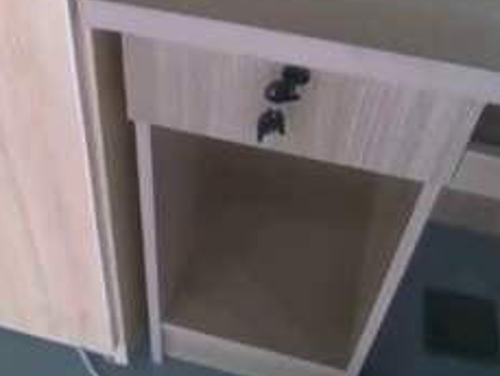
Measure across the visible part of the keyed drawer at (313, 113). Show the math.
Real size ≈ 27.7 cm
Edge pixels: (124, 76), (454, 142)
Apparent size = √((454 − 124)² + (142 − 76)²) = 337 px
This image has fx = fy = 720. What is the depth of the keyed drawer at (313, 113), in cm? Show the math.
Distance from the camera = focal length × real size ÷ apparent size = 720 × 27.7 ÷ 337 = 59.2 cm
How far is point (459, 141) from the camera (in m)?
0.567
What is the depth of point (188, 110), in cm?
63.1
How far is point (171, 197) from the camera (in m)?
0.863
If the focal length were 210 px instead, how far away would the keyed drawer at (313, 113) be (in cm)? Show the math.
Distance from the camera = focal length × real size ÷ apparent size = 210 × 27.7 ÷ 337 = 17.3 cm
